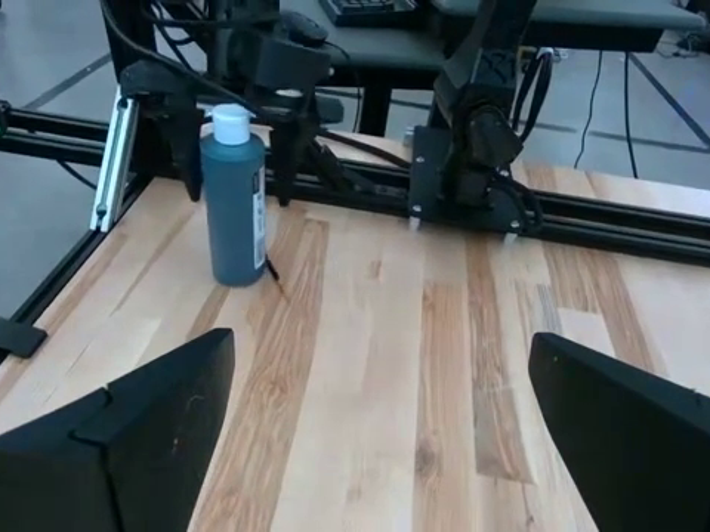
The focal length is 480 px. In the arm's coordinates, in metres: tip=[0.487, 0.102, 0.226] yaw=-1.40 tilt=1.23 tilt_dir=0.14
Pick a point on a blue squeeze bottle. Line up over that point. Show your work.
Blue squeeze bottle: at (235, 222)
Where the gripper would land: below the picture
Offset right in the picture: about -0.086 m
Offset up in the picture: about 0.262 m
Picture right, in the arm's axes = (cos(yaw), sin(yaw)) = (cos(-1.40), sin(-1.40)) = (0.170, -0.985)
Picture up, in the arm's axes = (-sin(yaw), cos(yaw)) = (0.985, 0.170)
Move = offset right * picture right + offset up * picture up = -0.086 * (0.170, -0.985) + 0.262 * (0.985, 0.170) = (0.243, 0.129) m
New position = tip + move = (0.487, 0.102) + (0.243, 0.129) = (0.730, 0.231) m
Distance to move = sqrt(0.243^2 + 0.129^2) = 0.275 m
Already lined up (within 0.02 m)? 0.275 >= 0.02, so no
